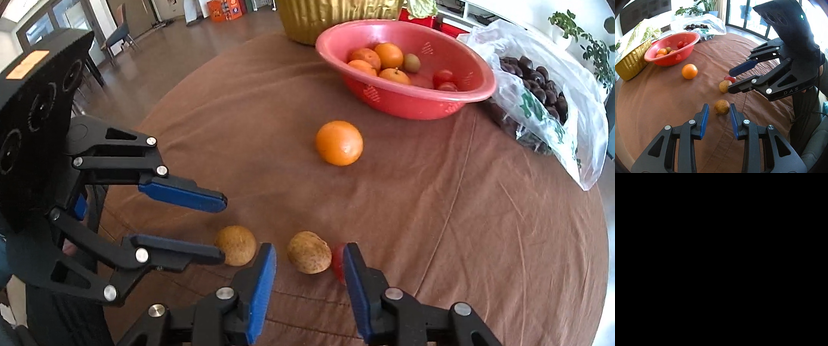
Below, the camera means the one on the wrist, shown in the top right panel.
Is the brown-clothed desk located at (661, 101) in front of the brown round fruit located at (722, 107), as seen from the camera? nope
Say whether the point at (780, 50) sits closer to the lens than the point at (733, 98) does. yep
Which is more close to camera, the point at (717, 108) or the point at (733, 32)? the point at (717, 108)
